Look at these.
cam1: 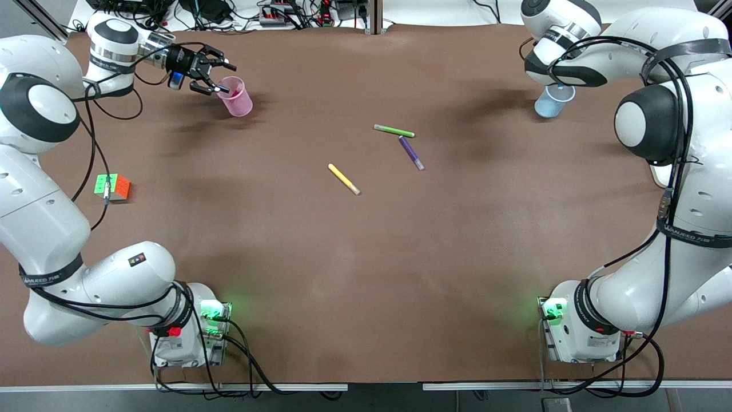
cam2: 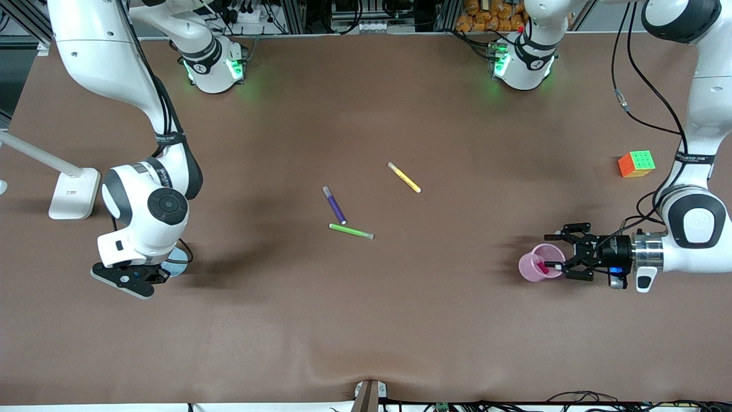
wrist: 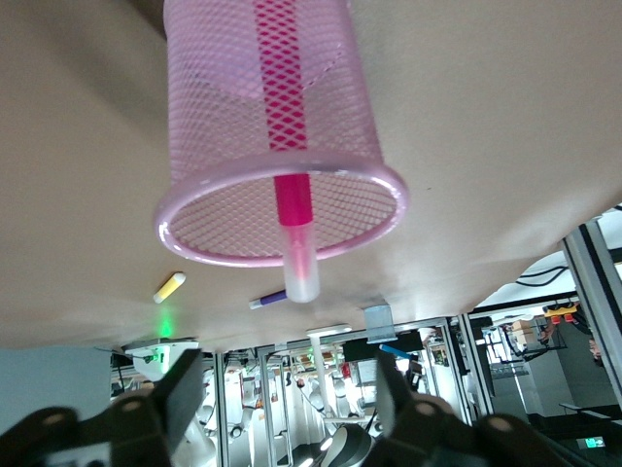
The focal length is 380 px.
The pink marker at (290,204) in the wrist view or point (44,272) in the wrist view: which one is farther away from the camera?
Point (44,272) in the wrist view
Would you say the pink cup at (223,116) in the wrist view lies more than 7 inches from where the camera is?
No
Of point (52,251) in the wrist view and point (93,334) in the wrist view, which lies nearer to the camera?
Point (52,251) in the wrist view
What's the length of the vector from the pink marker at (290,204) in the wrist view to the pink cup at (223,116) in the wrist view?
2 inches
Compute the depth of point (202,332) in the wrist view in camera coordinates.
42 inches
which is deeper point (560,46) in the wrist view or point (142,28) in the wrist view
Point (560,46) in the wrist view
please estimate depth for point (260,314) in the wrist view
37 inches
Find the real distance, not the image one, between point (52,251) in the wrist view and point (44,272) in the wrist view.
3 inches
